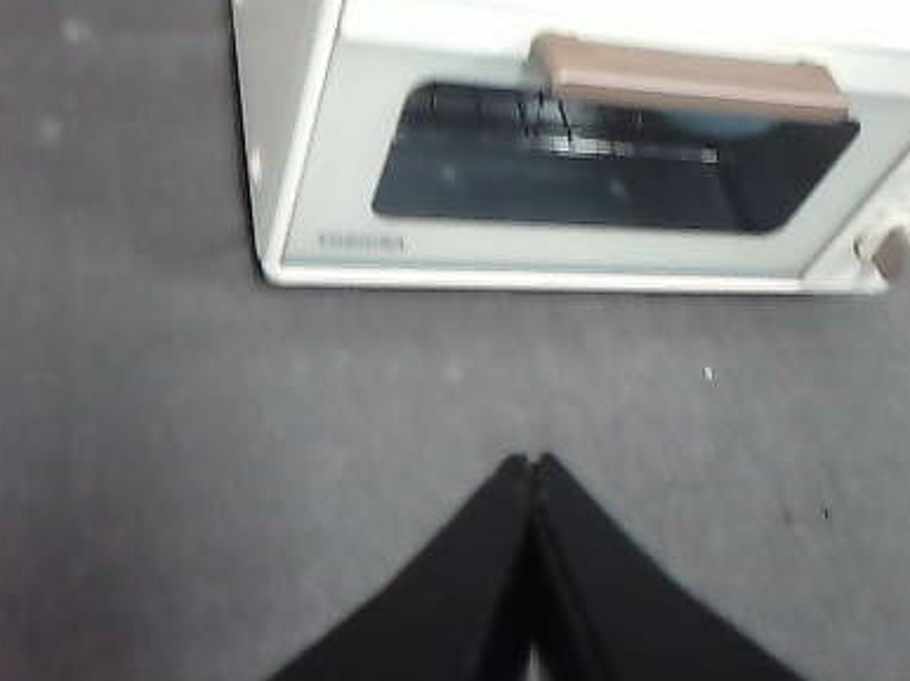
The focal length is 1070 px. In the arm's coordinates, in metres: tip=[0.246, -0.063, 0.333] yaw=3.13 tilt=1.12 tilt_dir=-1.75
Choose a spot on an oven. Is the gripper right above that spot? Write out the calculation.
Oven: at (628, 64)
Spot straight below the gripper: below the image
Offset right in the image ~ 0.079 m
Offset up in the image ~ 0.274 m
Image right, in the arm's axes = (cos(yaw), sin(yaw)) = (cos(3.13), sin(3.13)) = (-1.000, 0.012)
Image up, in the arm's axes = (-sin(yaw), cos(yaw)) = (-0.012, -1.000)
Move = offset right * image right + offset up * image up = 0.079 * (-1.000, 0.012) + 0.274 * (-0.012, -1.000) = (-0.082, -0.273) m
Target = tip + move = (0.246, -0.063) + (-0.082, -0.273) = (0.164, -0.336) m
Distance to move = sqrt((-0.082)**2 + (-0.273)**2) = 0.285 m
Lined up (within 0.02 m)? 0.285 >= 0.02, so no
